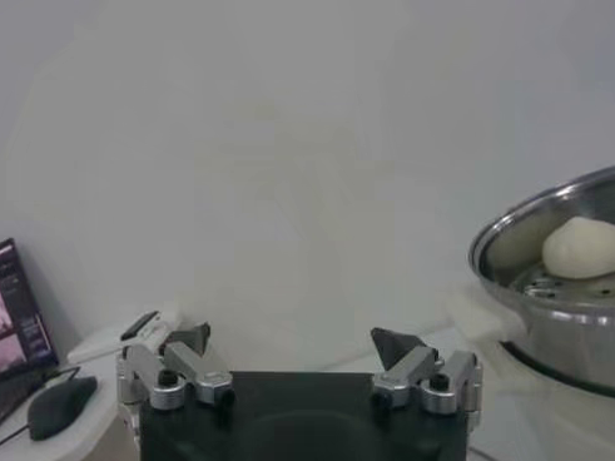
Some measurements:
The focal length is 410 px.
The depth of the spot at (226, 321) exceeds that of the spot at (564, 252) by 0.297m.
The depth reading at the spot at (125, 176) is 0.691m.
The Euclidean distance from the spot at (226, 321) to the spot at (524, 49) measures 0.634m.
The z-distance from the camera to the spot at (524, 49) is 0.606m.
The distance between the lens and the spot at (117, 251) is 0.722m.
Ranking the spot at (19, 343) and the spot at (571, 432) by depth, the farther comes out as the spot at (19, 343).
